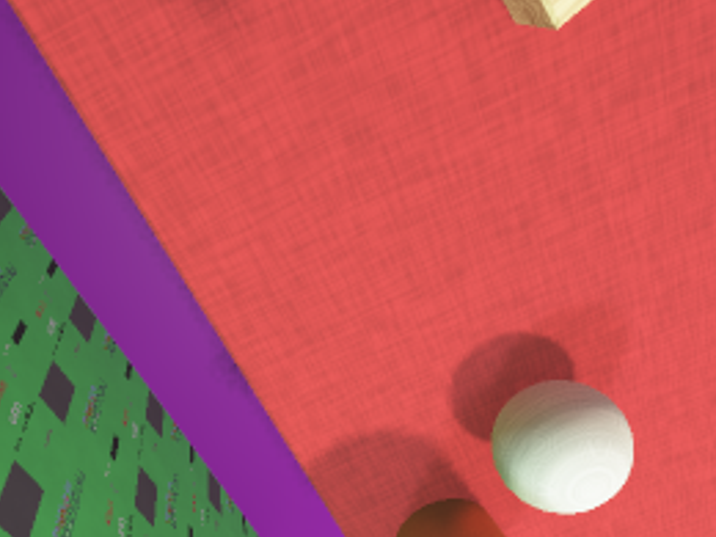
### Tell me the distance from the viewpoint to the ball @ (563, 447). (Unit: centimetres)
It's about 25.2cm away.

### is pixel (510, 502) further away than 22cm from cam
Yes.

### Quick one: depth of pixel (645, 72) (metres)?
I'd say 0.254m.

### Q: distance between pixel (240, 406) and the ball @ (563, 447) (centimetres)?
Around 103.0cm.

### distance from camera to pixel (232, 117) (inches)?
I'd estimate 9.0in.

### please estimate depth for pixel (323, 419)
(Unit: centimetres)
Around 28.3cm.

